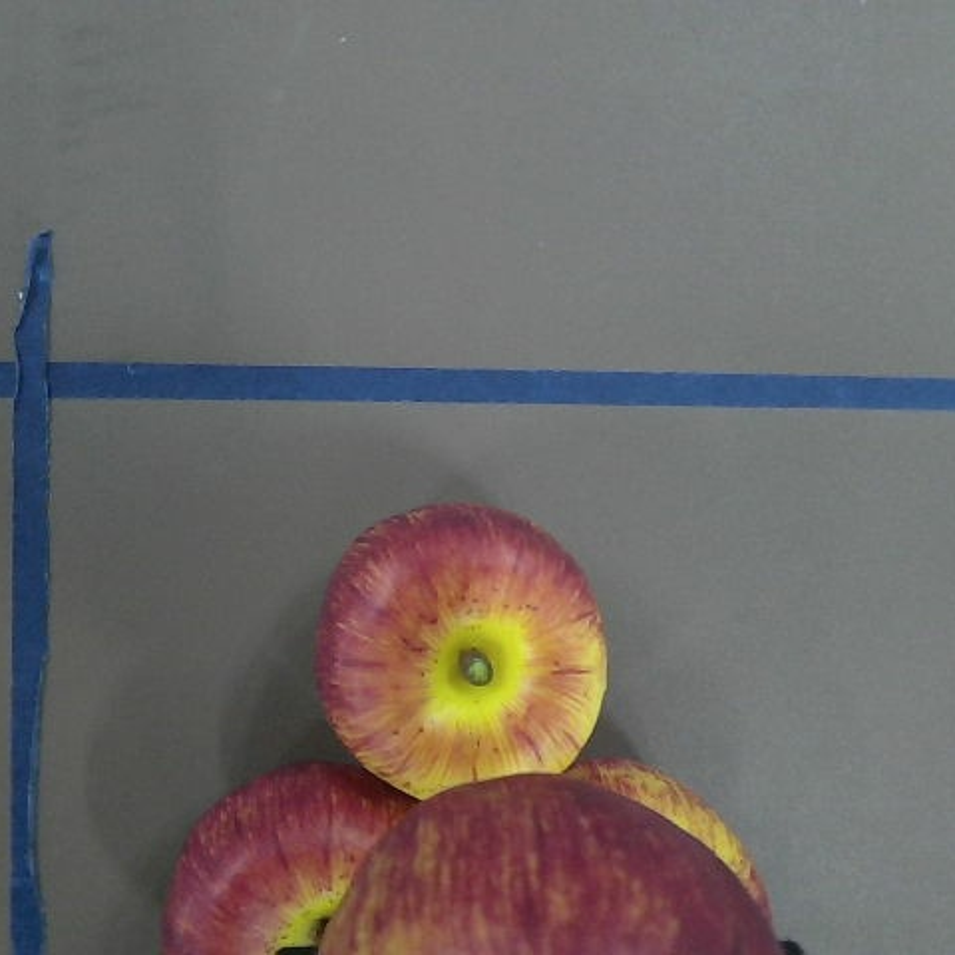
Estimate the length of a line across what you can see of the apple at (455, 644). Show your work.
True span ≈ 6.4 cm
Endpoints: (316, 672), (599, 617)
Apparent span = sqrt((599 - 316)^2 + (672 - 617)^2) = 288 px
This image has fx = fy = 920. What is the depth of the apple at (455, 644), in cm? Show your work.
Depth = focal length * true span / apparent span = 920 * 6.4 / 288 = 20.4 cm
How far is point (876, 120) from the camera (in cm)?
27.1
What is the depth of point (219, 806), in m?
0.220
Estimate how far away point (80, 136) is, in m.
0.247
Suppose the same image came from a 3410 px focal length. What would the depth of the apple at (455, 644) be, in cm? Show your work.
Depth = focal length * true span / apparent span = 3410 * 6.4 / 288 = 75.8 cm
